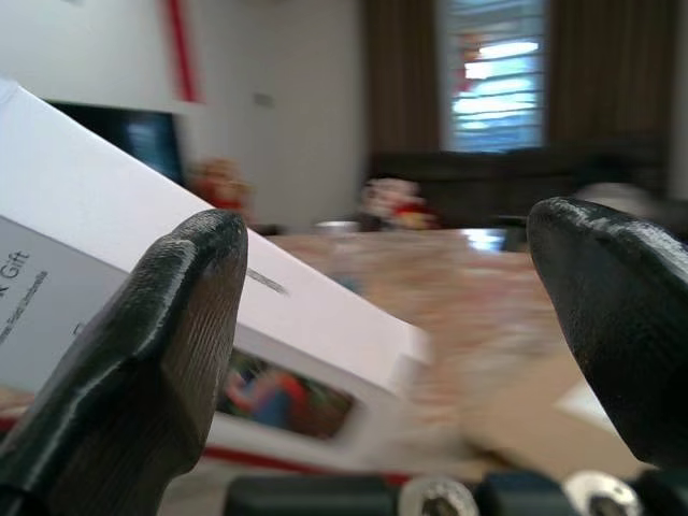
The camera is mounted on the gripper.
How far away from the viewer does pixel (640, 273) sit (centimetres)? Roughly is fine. That's 6 centimetres.
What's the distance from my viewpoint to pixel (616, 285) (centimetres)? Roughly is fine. Pixel (616, 285) sits about 7 centimetres away.
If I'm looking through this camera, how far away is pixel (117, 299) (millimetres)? Pixel (117, 299) sits about 62 millimetres away.
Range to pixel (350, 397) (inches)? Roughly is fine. About 9 inches from the camera.
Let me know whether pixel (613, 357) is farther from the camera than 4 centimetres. Yes
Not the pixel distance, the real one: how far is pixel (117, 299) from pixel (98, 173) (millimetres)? approx 128 millimetres
